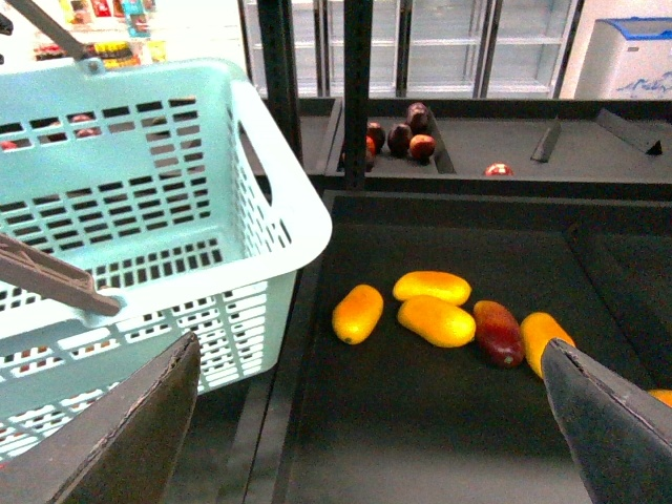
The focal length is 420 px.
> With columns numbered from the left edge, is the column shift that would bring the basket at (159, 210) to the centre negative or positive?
Positive
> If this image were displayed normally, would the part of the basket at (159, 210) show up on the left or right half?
Left
